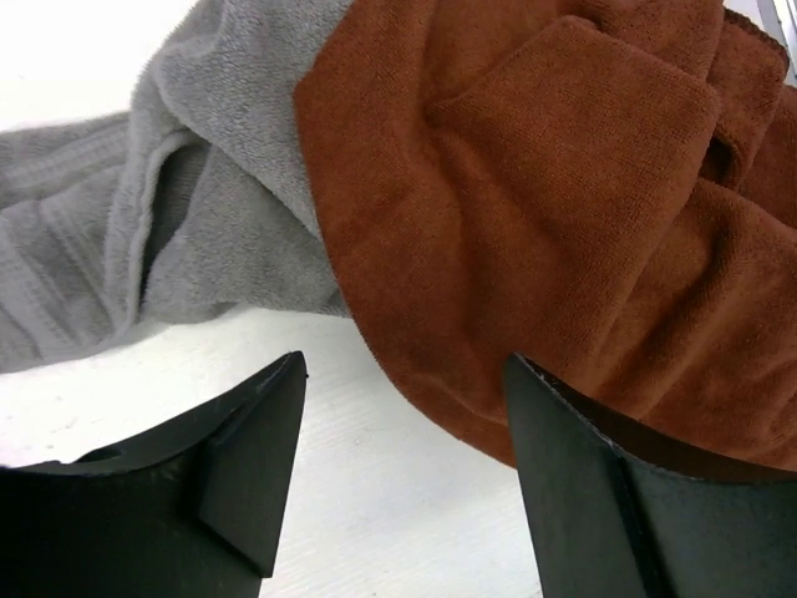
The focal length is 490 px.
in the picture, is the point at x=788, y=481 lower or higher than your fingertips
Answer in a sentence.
In the picture, the point at x=788, y=481 appears lower than the fingertips.
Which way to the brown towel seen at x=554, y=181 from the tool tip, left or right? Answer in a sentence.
In the photo, the brown towel seen at x=554, y=181 is found to the right of the gripper.
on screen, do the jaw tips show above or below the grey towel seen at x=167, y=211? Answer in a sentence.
In the 2D image, the jaw tips are below the grey towel seen at x=167, y=211.
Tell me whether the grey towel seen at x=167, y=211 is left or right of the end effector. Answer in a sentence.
Compared with the jaws, the grey towel seen at x=167, y=211 is off to the left.
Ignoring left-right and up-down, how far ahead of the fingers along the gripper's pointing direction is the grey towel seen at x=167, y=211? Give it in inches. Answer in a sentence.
To be level with the grey towel seen at x=167, y=211, the gripper must still advance 2.9 inches.
